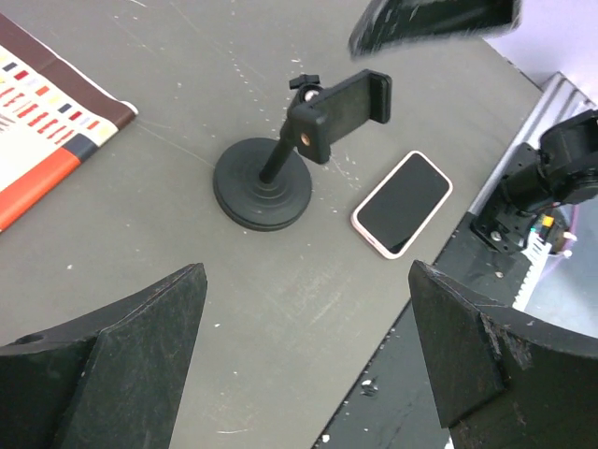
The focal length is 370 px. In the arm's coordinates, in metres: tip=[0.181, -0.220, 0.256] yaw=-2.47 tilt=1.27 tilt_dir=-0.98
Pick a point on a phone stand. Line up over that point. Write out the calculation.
Phone stand: at (263, 180)
Where the gripper would land: (242, 332)
Error right in the picture ≈ 0.009 m
Error up in the picture ≈ 0.159 m
Picture right, in the arm's axes = (cos(yaw), sin(yaw)) = (cos(-2.47), sin(-2.47)) = (-0.783, -0.622)
Picture up, in the arm's axes = (-sin(yaw), cos(yaw)) = (0.622, -0.783)
Move = error right × picture right + error up × picture up = 0.009 × (-0.783, -0.622) + 0.159 × (0.622, -0.783) = (0.092, -0.130) m
Target = tip + move = (0.181, -0.220) + (0.092, -0.130) = (0.273, -0.350) m
Distance to move = √(0.092² + (-0.130)²) = 0.159 m
Already lined up (within 0.02 m)? 0.159 ≥ 0.02, so no
